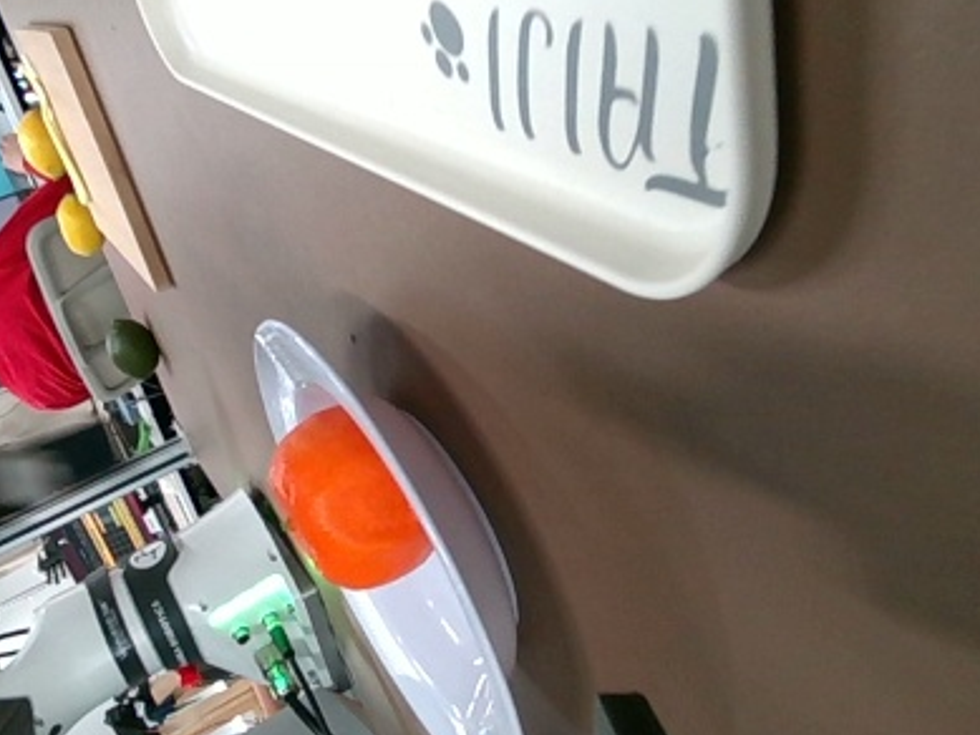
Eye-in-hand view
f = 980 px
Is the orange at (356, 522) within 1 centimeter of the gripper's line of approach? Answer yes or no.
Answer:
no
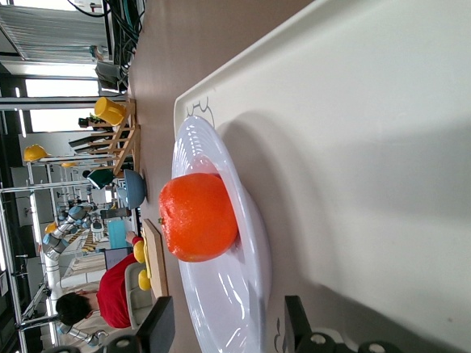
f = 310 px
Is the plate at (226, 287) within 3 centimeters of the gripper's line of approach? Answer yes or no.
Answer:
no
